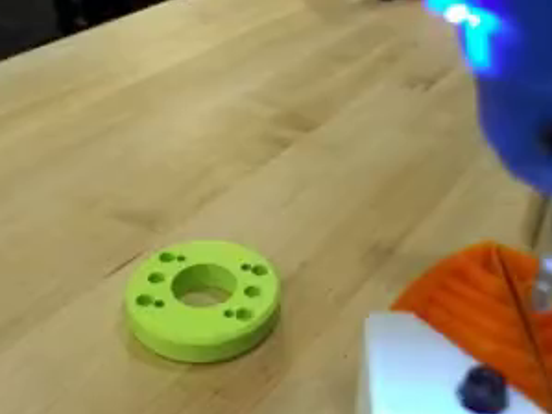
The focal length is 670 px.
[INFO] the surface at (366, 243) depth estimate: 46cm
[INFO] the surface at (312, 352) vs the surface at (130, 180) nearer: the surface at (312, 352)
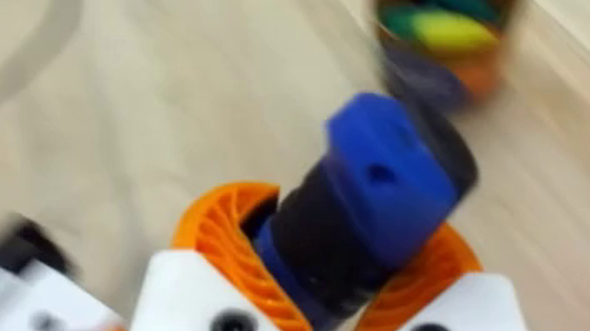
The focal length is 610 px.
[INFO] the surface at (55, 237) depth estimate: 54cm
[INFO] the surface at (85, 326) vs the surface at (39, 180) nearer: the surface at (85, 326)
